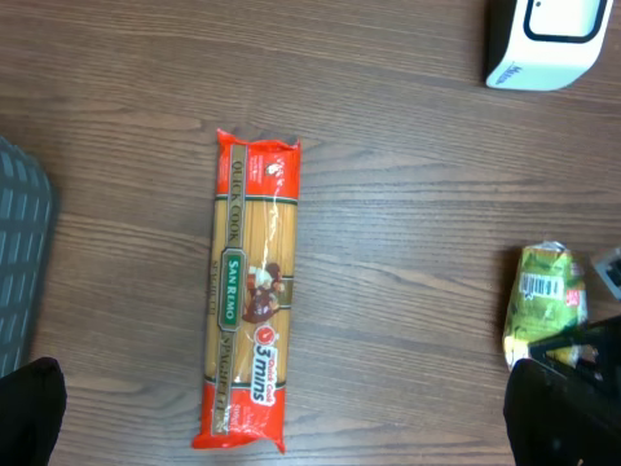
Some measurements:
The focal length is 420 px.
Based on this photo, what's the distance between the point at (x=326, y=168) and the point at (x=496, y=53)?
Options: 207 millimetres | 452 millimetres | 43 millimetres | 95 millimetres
207 millimetres
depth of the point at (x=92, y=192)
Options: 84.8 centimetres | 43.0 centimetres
43.0 centimetres
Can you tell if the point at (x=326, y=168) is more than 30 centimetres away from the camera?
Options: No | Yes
Yes
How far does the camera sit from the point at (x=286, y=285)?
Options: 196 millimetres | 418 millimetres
418 millimetres
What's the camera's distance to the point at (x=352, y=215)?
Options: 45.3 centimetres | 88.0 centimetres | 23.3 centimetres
45.3 centimetres
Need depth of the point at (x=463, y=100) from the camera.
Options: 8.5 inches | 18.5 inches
18.5 inches
